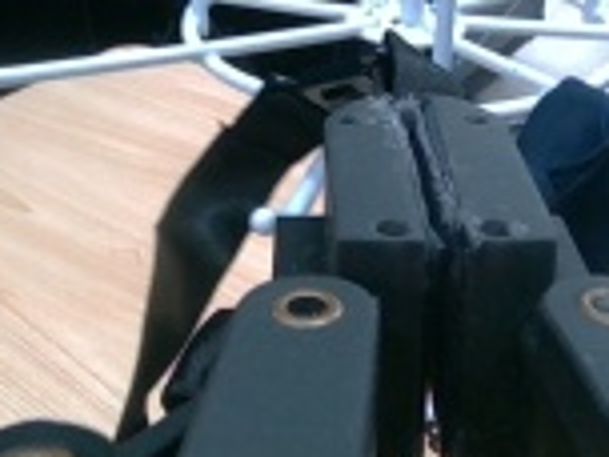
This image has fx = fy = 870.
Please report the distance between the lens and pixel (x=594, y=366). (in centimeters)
approx. 6.4 centimeters
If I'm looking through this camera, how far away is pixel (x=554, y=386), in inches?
approx. 2.8 inches
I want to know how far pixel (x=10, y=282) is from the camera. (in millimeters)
approx. 444 millimeters
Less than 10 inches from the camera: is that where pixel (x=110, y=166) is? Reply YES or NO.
NO
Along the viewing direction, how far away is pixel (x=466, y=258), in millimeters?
approx. 78 millimeters
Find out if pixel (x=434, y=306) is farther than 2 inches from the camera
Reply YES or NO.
YES
